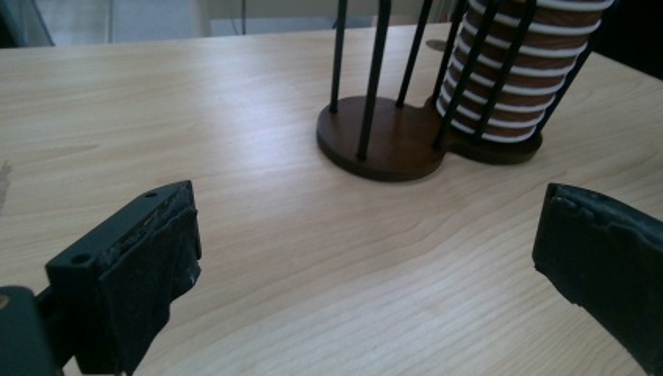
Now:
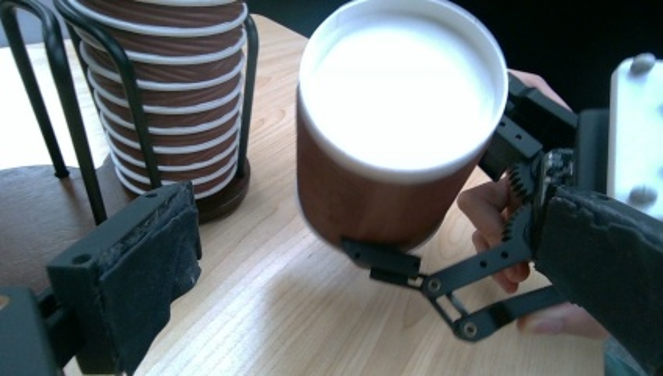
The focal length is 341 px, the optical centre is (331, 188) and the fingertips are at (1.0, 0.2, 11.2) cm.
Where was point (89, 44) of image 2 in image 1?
[473, 6]
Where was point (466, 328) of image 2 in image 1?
out of view
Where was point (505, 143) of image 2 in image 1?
out of view
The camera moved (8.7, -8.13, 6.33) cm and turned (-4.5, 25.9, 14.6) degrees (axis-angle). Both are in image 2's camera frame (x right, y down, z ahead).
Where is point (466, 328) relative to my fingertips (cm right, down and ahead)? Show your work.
In image 1: out of view, so can't triangulate
Depth by eye ≈ 14.9 cm
Right of the camera = (x − centre x) × depth ÷ focal length = (466 − 331) × 14.9 ÷ 341 = 5.9 cm
Down from the camera = (y − centre y) × depth ÷ focal length = (328 − 188) × 14.9 ÷ 341 = 6.1 cm
From the fingertips = (right, down, depth) − fingertips = (5.9, 6.1, 14.9) − (1.0, 0.2, 11.2) = (4.9, 5.9, 3.7) cm
Between the fingers? no
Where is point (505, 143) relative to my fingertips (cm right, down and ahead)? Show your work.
In image 1: out of view, so can't triangulate
Depth by eye ≈ 16.9 cm
Right of the camera = (x − centre x) × depth ÷ focal length = (505 − 331) × 16.9 ÷ 341 = 8.6 cm
Down from the camera = (y − centre y) × depth ÷ focal length = (143 − 188) × 16.9 ÷ 341 = -2.2 cm
From the fingertips = (right, down, depth) − fingertips = (8.6, -2.2, 16.9) − (1.0, 0.2, 11.2) = (7.6, -2.4, 5.7) cm
Between the fingers? no
